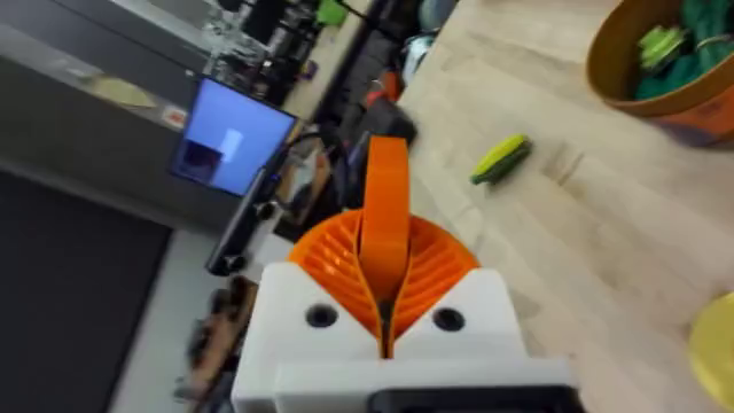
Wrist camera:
How long is it, the yellow-green vegetable @ (498, 155)? Use millimeters. No need to be exact. Say it as you would aloud.
eighty-eight millimetres
Which of these is closer to the viewer: the bucket @ (665, 57) or the yellow-green vegetable @ (498, 155)?
the bucket
